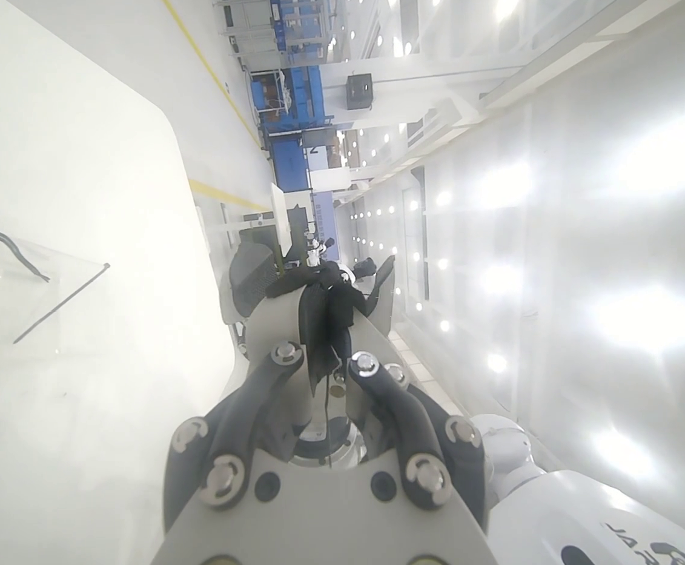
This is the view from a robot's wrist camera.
The depth at the surface at (x=526, y=270) is 6.10 m.
Taking depth into account, the surface at (x=642, y=310) and the surface at (x=252, y=178) are 6.73 m apart.
The camera sees the surface at (x=592, y=454) at a depth of 5.25 m.
The actual distance between the surface at (x=647, y=166) and the surface at (x=278, y=83) is close to 6.52 m.
The camera is separated from the surface at (x=647, y=166) by 4.41 m.
The estimated depth of the surface at (x=252, y=178) from the camera is 4.66 m.
Of the pair the surface at (x=642, y=310) and the surface at (x=518, y=254), the one farther out is the surface at (x=518, y=254).
The distance between the lens and the surface at (x=278, y=83) is 5.68 m.
